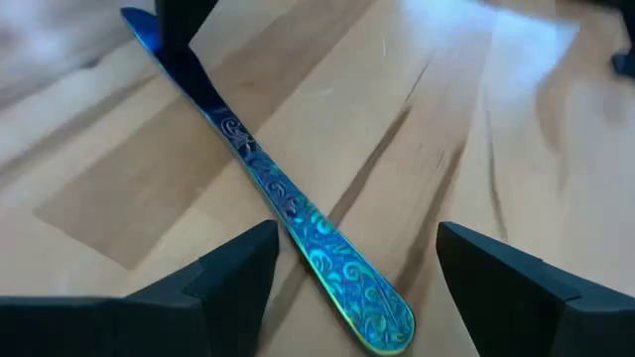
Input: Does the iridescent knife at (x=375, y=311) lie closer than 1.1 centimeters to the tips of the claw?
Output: No.
